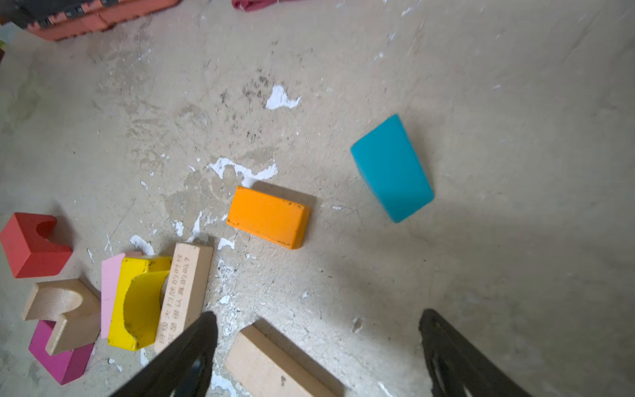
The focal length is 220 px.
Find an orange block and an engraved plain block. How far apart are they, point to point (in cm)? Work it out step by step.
Orange block: at (268, 217), depth ≈ 15.6 cm
Engraved plain block: at (184, 292), depth ≈ 16.9 cm
Difference in the image plane ≈ 8.6 cm
Depth difference = 16.9 − 15.6 = 1.3 cm
Straight-line distance = √(difference in the image plane² + depth difference²) = √(8.6² + 1.3²) = 8.7 cm
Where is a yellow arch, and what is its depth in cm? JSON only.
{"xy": [137, 302], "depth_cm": 17.6}
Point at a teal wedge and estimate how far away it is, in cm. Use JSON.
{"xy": [391, 168], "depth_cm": 12.5}
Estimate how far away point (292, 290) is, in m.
0.156
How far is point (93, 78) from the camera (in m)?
0.282
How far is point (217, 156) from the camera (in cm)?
19.9
